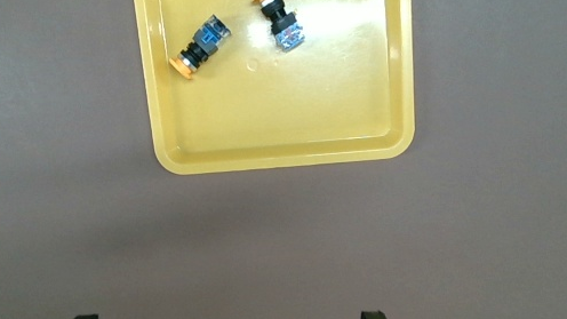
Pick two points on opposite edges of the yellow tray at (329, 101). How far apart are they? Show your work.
Actual size: about 33.1 cm
Edge pixels: (144, 73), (410, 44)
Size in pixels = sqrt((410 - 144)^2 + (73 - 44)^2) = 268 px
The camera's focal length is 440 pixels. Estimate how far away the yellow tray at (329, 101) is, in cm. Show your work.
Depth = focal length * actual size / size in pixels = 440 * 33.1 / 268 = 54.3 cm
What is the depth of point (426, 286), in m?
0.61
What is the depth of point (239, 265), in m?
0.63
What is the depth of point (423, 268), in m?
0.61
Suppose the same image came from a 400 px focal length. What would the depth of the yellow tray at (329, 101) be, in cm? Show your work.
Depth = focal length * actual size / size in pixels = 400 * 33.1 / 268 = 49.4 cm
